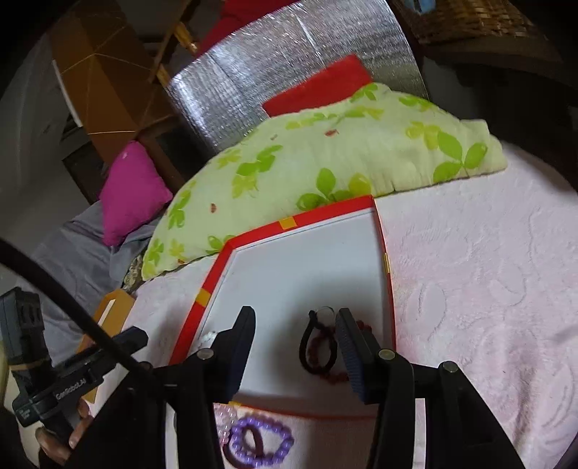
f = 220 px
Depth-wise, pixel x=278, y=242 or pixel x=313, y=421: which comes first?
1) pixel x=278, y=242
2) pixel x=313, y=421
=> 2)
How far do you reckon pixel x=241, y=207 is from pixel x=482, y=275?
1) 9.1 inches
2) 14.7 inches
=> 2)
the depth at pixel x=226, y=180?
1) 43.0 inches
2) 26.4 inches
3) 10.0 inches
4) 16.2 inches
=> 4)
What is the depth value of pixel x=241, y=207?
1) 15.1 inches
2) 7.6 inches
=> 1)
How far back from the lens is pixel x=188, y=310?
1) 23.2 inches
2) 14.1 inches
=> 2)
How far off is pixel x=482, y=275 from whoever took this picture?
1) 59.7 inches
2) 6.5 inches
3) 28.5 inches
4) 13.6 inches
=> 2)
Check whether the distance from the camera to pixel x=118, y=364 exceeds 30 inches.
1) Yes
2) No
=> 2)
